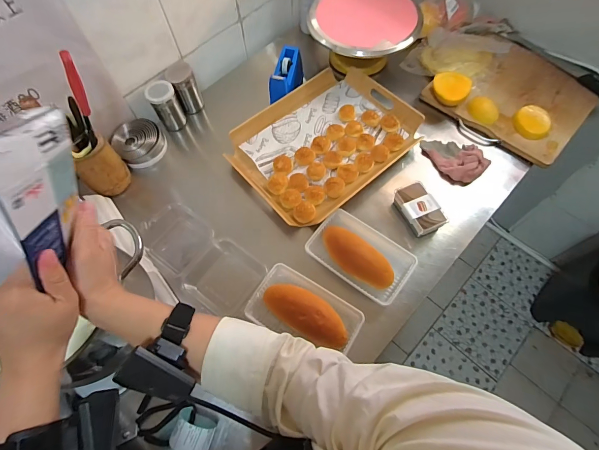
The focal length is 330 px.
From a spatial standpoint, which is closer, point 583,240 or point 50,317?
point 50,317

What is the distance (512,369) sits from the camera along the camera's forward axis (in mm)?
1274

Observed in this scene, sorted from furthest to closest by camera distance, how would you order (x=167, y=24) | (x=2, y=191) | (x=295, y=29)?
(x=295, y=29)
(x=167, y=24)
(x=2, y=191)

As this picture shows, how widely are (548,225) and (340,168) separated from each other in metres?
1.03

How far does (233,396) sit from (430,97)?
85.1 cm

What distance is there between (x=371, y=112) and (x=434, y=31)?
35.1 cm

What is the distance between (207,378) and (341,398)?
148 mm

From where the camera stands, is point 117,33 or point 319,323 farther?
point 117,33

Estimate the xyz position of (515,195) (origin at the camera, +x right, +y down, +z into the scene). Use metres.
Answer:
(0.906, -0.123, 1.390)

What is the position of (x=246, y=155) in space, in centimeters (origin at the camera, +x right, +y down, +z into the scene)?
(-13.0, -16.9, 80.3)

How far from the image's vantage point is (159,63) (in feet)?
2.64

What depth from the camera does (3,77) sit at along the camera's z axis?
1.967ft

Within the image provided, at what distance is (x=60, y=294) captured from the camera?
29.7 centimetres

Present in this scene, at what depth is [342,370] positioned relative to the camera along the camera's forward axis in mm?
297

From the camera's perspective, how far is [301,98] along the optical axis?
87.6 cm

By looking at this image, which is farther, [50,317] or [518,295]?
[518,295]

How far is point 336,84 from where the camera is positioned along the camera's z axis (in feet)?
2.98

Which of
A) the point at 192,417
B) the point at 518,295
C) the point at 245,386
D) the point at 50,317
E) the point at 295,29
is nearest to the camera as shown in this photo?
the point at 50,317

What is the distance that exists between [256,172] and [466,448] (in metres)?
0.69

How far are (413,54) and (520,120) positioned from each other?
1.112 ft

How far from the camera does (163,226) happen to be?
726 millimetres

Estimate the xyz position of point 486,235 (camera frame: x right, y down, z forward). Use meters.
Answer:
(0.871, 0.051, 1.539)

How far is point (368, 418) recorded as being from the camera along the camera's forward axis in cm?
23.7
